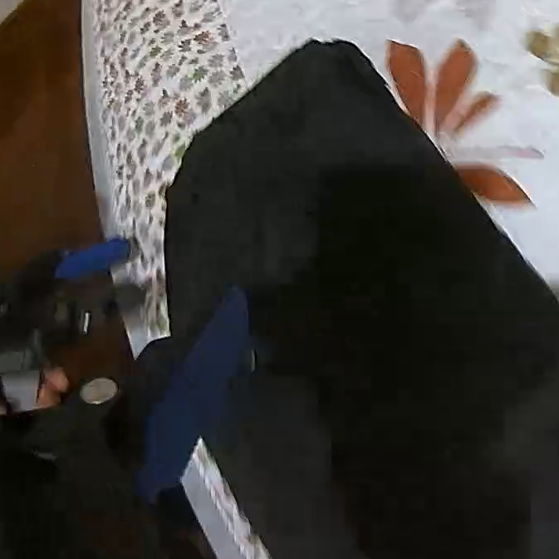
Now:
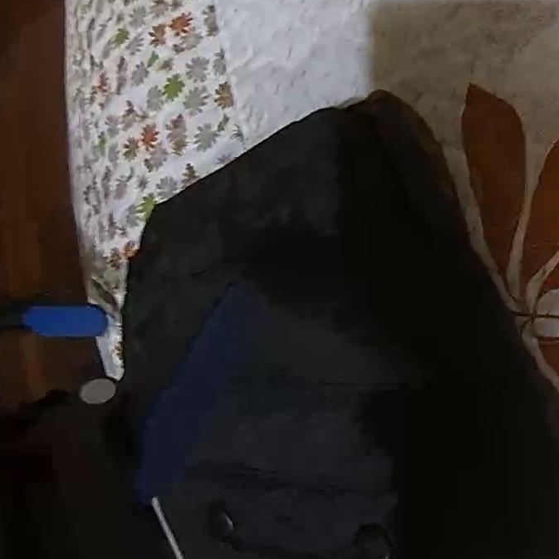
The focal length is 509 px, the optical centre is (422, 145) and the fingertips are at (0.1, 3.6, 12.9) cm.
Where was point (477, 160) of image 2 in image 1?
[398, 77]
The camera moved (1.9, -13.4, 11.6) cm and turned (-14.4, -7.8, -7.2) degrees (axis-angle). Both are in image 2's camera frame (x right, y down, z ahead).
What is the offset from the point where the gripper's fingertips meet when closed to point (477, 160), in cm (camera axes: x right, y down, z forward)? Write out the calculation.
Match in image 1: (398, 77)
Lens distortion: small
Without the rotation = (398, 77) rotated by (14.4, 7.8, 7.2) degrees = (486, -59)
Disparity in y = -59 − 160 = -219 px
Pixels from centre = -59 − 145 = -204 px
Depth = (focal length × move down − pixels from centre × move ahead) ÷ disparity = (509 × (-13.4) − (-204) × 11.6) ÷ (-219) = (-6820.6 − (-2366.4)) ÷ (-219) = -4454.2 ÷ (-219) = 20.3 cm
Right of the camera = (x − centre x) × depth ÷ focal length = (477 − 422) × 20.3 ÷ 509 = 2.2 cm
Down from the camera = (y − centre y) × depth ÷ focal length = (160 − 145) × 20.3 ÷ 509 = 0.6 cm
From the fingertips = (right, down, depth) − fingertips = (2.2, 0.6, 20.3) − (0.1, 3.6, 12.9) = (2.1, -3.0, 7.4) cm
Between the fingers? no
